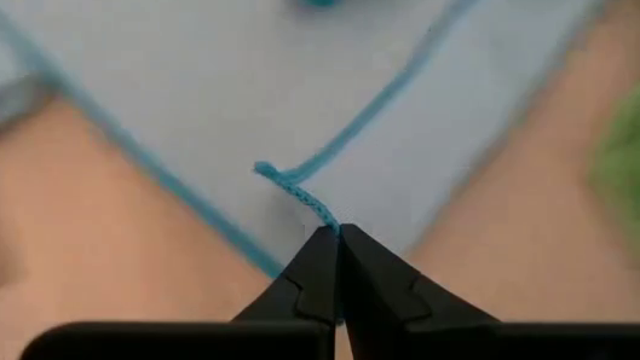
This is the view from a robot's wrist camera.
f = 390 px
What depth would a depth sensor at the camera report for point 188,100?
20 cm
What depth would a depth sensor at the camera report for point 454,238?
16 cm
What depth would a depth sensor at the camera report for point 101,225?
19 cm
What depth would a depth sensor at the camera report for point 509,140?
17 cm
What depth would a depth sensor at the camera report for point 474,158?
16 cm
What depth would a depth sensor at the camera report for point 615,297?
15 cm
What's the depth of point 305,17 in this frame?
20 cm
